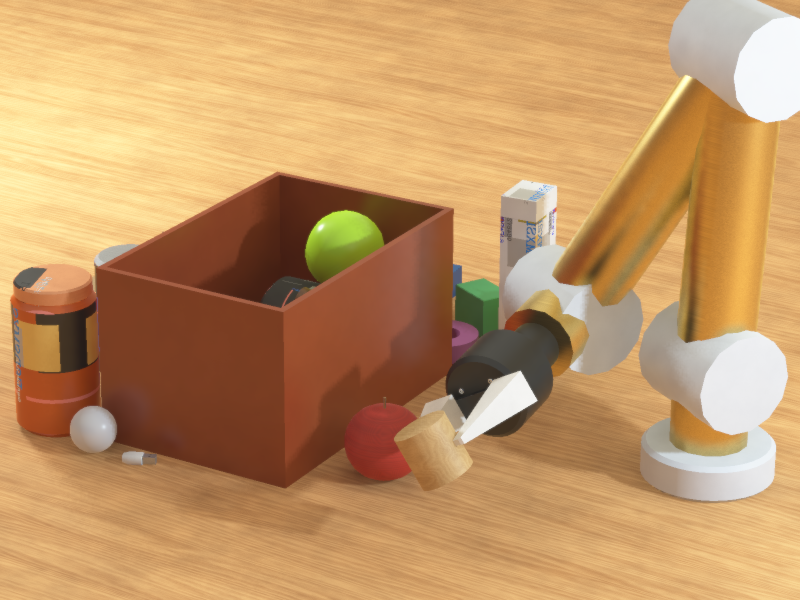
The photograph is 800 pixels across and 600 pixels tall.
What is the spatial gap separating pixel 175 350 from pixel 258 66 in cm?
118.8

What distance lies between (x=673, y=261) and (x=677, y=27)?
0.646 meters

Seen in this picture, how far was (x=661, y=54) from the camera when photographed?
363.6 centimetres

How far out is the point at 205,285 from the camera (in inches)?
102.88

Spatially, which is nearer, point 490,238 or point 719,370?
point 719,370

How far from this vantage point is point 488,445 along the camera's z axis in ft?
8.254

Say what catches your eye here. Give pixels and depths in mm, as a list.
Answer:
- cylinder (433, 450): 2282 mm
- block (477, 304): 2740 mm

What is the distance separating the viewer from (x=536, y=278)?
2491mm

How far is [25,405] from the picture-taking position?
2520 millimetres

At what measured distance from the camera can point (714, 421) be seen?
2.378m

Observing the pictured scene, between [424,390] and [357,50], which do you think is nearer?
[424,390]

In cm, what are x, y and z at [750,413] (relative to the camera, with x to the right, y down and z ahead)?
(30.7, 9.9, 239.4)

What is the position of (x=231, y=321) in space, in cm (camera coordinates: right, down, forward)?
(-14.8, 1.9, 240.0)

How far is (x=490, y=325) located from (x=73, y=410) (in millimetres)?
460

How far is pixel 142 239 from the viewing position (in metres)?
2.997

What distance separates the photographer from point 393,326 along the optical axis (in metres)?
2.547

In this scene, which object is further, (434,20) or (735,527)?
(434,20)

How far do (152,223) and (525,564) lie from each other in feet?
2.916
